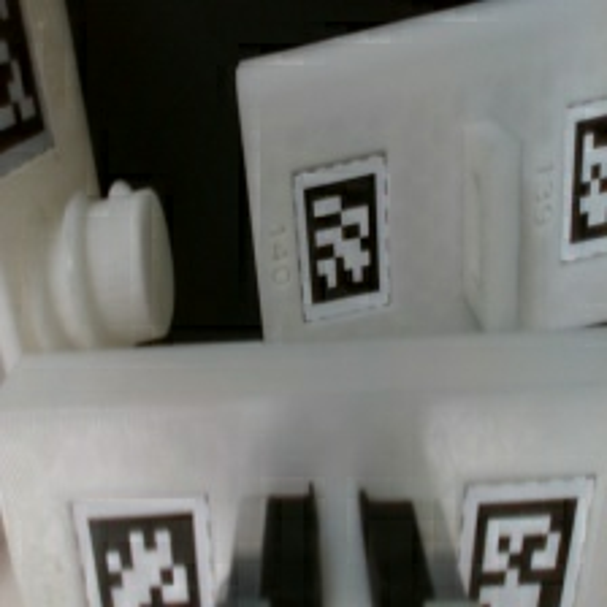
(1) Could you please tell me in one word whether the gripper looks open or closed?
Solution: Open
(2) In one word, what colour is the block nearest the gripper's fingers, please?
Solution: White
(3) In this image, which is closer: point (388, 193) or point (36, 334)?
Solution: point (36, 334)
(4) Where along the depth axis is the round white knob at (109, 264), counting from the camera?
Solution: 0.096 metres
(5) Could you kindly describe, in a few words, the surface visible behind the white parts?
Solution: A dark, black surface
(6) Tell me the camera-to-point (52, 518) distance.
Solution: 0.070 metres
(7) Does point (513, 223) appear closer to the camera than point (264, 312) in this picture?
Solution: yes
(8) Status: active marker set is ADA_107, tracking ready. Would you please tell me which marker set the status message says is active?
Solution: Marker set ADA_107
